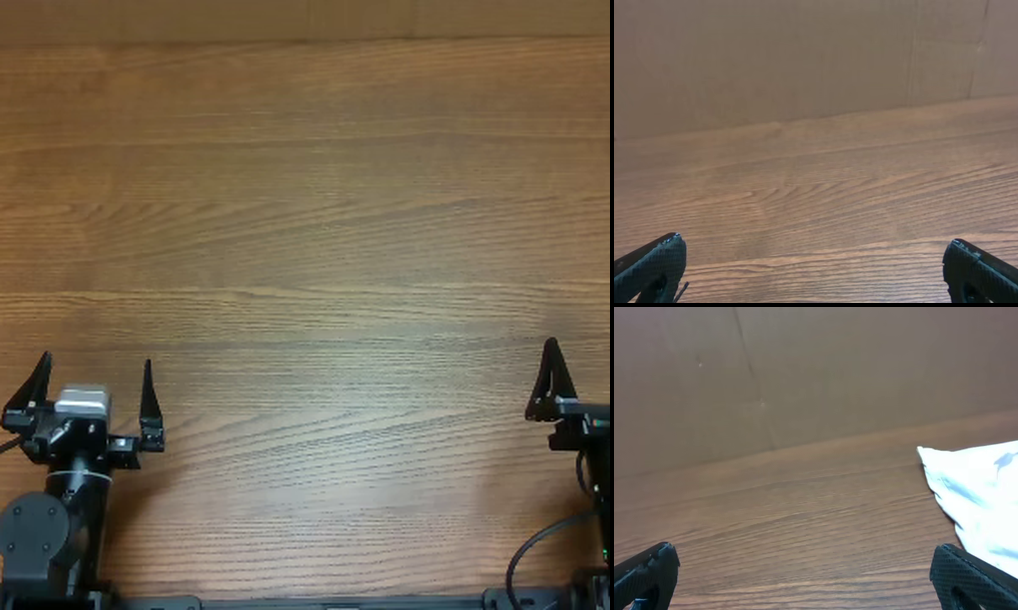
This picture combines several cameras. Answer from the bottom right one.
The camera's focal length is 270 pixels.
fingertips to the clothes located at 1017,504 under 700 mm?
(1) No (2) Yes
(2)
